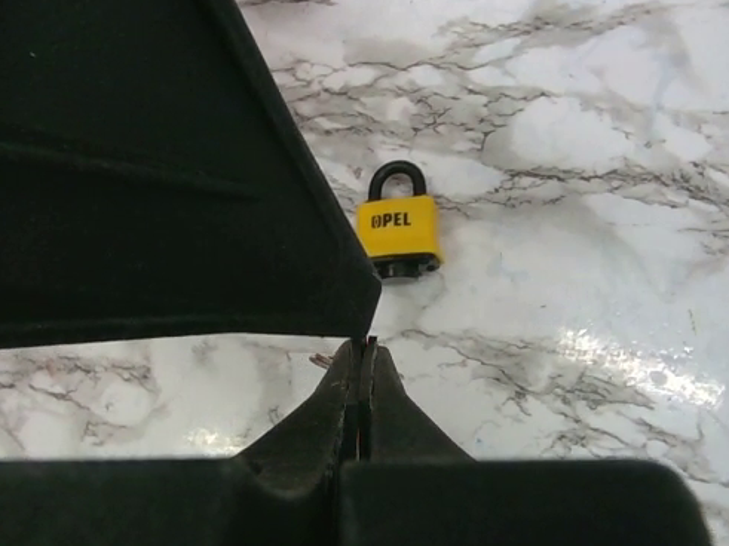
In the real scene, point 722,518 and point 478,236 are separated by 187 mm, point to point.
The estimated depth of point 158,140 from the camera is 81 mm.
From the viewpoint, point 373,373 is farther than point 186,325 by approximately 33 mm.
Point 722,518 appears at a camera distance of 273 mm.
